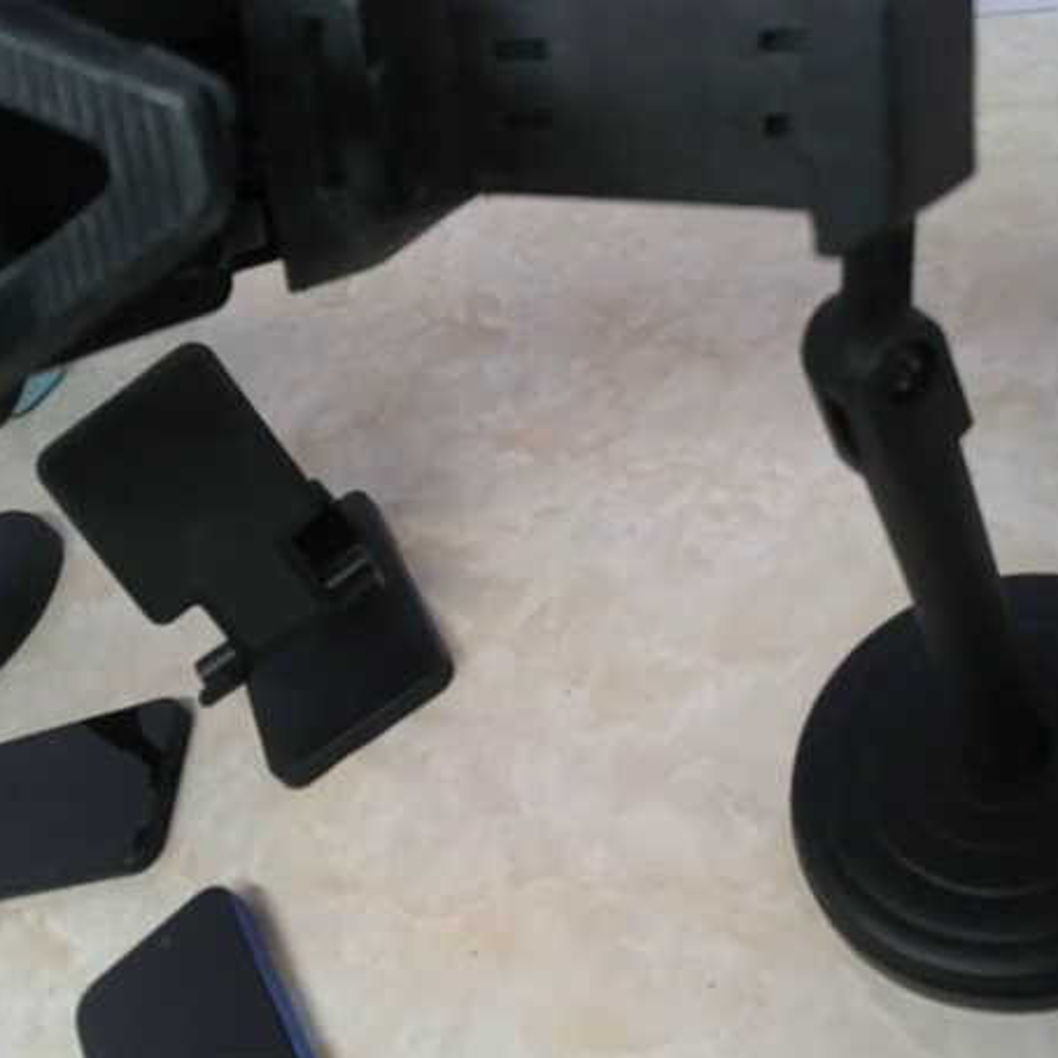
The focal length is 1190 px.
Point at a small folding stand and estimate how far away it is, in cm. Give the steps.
Pixel: (173, 478)
Edges: (130, 387), (382, 731)
Span in the image = sqrt((382 - 130)**2 + (731 - 387)**2) = 426 px
True span ~ 13.4 cm
Depth = focal length * true span / span in the image = 1190 * 13.4 / 426 = 37.4 cm
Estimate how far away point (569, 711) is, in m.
0.355
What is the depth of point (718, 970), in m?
0.283
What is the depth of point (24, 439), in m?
0.654
